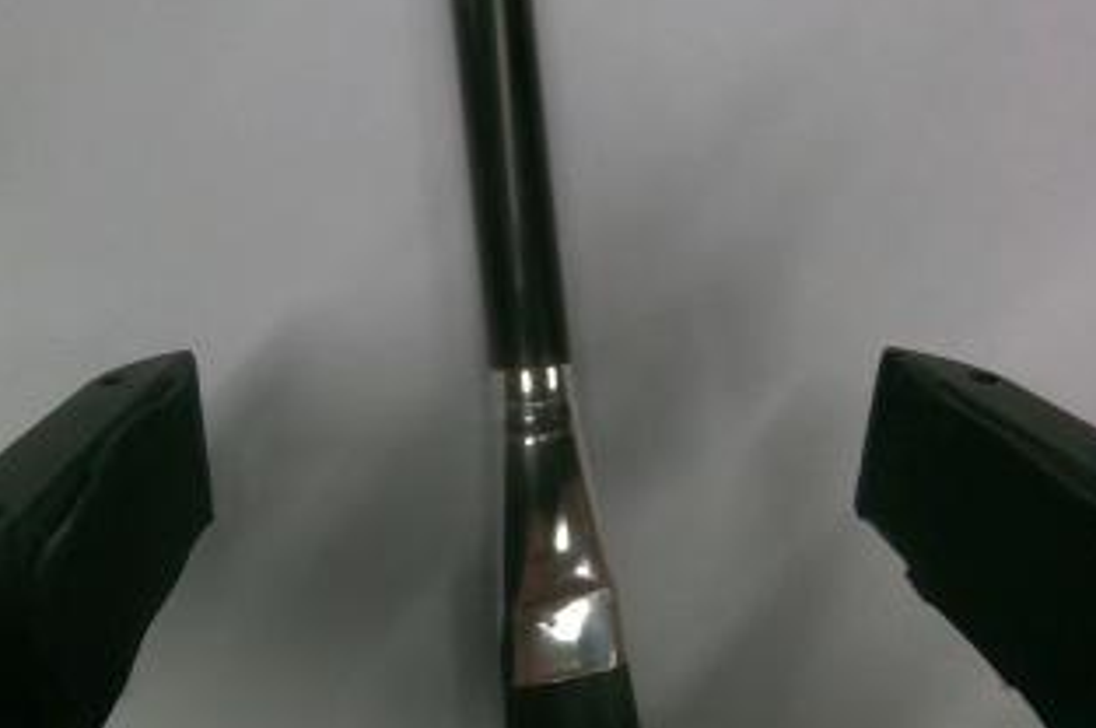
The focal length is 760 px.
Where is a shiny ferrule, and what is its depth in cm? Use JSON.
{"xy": [565, 645], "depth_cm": 10.7}
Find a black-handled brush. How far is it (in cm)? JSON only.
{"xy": [572, 701], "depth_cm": 10.7}
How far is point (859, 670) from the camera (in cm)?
11.9
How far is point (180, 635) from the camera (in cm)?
11.5
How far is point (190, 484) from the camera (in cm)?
8.7
